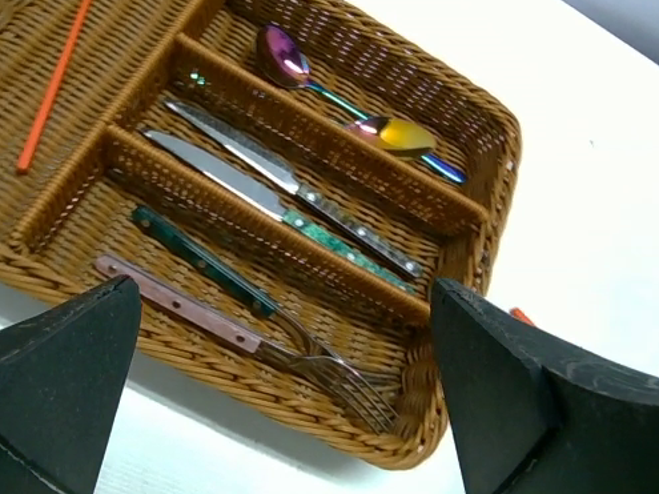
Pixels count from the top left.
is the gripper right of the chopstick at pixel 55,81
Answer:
Yep.
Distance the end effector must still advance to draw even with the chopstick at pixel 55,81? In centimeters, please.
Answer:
22.3
